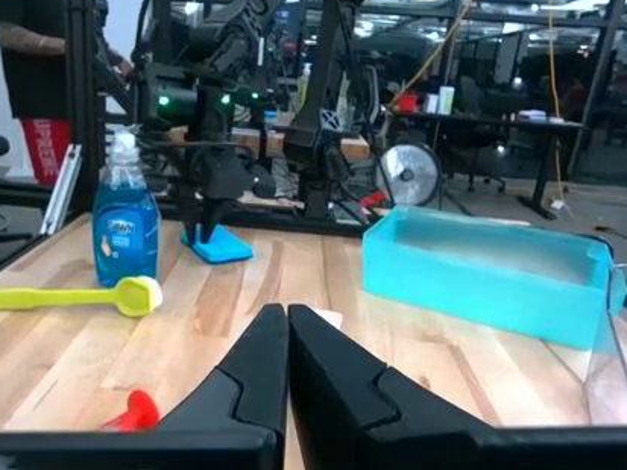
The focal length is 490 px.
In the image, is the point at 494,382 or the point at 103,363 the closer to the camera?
the point at 103,363

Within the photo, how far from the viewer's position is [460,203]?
4418 millimetres

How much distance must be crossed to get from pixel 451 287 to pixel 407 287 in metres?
0.047

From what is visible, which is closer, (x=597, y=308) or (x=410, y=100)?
(x=597, y=308)

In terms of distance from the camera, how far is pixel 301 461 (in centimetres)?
31.9

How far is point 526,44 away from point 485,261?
13.777ft

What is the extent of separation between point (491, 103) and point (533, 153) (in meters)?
0.626

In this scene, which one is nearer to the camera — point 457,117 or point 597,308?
point 597,308

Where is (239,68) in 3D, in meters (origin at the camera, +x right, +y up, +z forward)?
(-0.089, 0.197, 0.585)

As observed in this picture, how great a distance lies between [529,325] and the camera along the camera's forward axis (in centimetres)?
52.8

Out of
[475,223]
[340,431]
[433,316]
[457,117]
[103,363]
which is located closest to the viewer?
[340,431]

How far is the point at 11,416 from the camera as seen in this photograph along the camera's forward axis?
1.026 ft

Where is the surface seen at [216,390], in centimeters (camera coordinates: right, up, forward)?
(-1.3, -2.1, 6.6)

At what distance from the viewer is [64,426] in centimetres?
31.2

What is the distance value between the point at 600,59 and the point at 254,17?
466.1cm

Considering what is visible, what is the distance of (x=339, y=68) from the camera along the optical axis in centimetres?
72.1

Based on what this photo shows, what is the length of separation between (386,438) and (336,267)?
23.35 inches

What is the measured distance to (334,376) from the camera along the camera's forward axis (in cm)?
7.4

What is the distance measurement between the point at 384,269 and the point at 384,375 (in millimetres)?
504

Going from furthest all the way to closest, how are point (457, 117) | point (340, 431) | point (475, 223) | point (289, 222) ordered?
point (457, 117) > point (289, 222) > point (475, 223) > point (340, 431)

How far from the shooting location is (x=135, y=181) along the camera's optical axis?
19.27 inches

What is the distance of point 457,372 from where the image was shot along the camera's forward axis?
0.449m

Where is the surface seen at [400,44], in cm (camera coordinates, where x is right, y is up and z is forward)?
(68.9, 155.3, 419.1)
